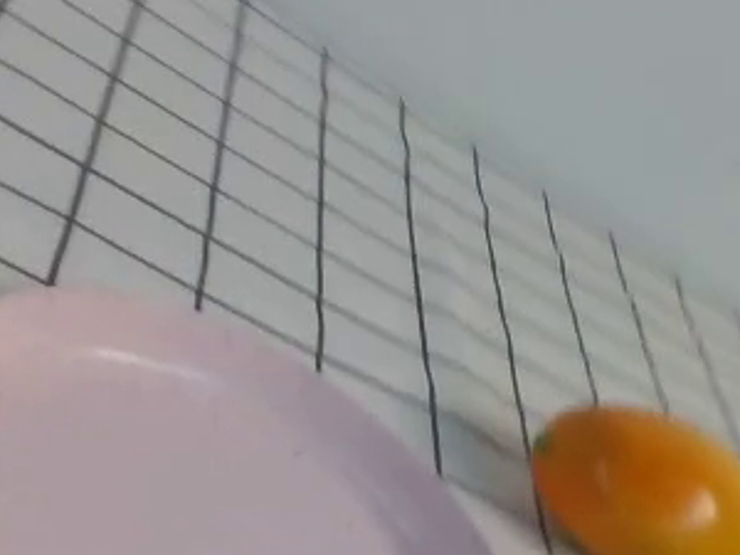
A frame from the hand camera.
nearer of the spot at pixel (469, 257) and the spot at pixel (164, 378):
the spot at pixel (164, 378)
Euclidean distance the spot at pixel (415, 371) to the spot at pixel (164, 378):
121 millimeters
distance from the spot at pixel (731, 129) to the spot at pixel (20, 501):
473 millimeters
